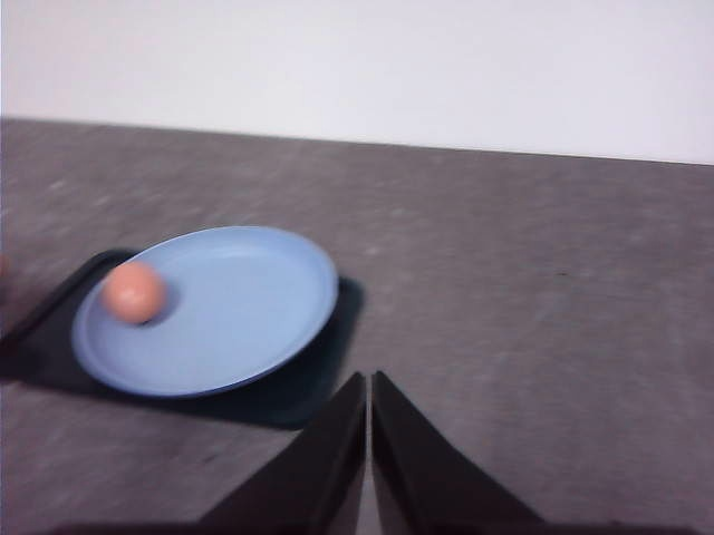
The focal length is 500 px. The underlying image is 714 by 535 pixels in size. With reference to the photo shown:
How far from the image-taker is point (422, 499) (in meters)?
0.07

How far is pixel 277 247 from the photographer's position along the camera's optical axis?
47.5cm

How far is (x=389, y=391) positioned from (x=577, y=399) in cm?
30.7

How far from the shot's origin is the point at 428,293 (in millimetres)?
465

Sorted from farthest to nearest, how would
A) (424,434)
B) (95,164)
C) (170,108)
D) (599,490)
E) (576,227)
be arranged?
(170,108), (95,164), (576,227), (599,490), (424,434)

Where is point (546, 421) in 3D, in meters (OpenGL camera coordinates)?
(0.125, -0.109, -0.354)

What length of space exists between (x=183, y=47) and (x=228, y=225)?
31.5 centimetres

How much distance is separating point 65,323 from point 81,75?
496 mm

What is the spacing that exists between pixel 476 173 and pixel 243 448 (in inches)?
18.57

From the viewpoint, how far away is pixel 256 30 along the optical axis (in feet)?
2.22

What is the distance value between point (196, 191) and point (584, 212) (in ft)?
1.51

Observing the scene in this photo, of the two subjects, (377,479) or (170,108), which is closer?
(377,479)

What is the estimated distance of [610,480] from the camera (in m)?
0.32

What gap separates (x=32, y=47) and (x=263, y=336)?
0.64 meters

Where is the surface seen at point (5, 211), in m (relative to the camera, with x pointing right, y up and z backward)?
(-0.409, 0.062, -0.573)

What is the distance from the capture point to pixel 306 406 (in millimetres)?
352

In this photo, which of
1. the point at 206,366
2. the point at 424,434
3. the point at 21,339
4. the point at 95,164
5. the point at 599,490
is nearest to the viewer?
the point at 424,434

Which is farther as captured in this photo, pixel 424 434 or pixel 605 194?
pixel 605 194

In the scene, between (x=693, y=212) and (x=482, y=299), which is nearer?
(x=482, y=299)

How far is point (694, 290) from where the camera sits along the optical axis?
18.69 inches

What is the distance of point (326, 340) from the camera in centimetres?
40.4

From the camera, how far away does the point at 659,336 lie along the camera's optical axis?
0.42 m

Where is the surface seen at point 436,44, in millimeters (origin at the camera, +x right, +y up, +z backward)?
(90, 287, -653)
